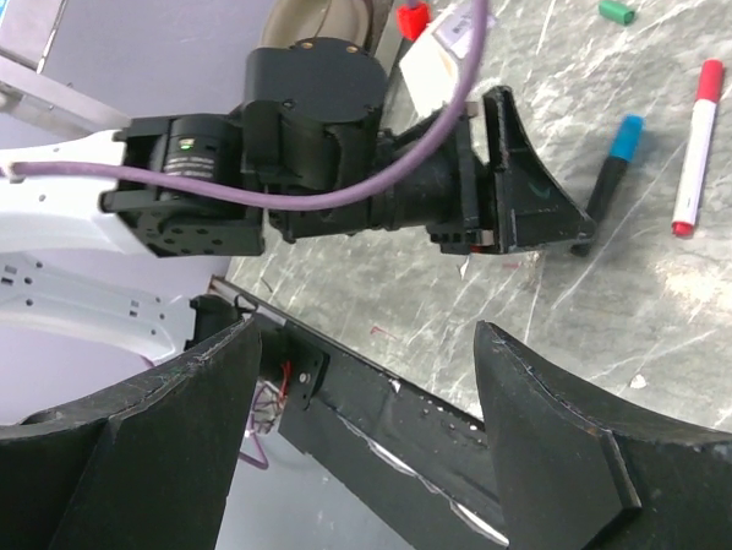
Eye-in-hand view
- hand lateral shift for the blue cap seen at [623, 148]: 178 millimetres to the right
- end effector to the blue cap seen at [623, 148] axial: 210 millimetres
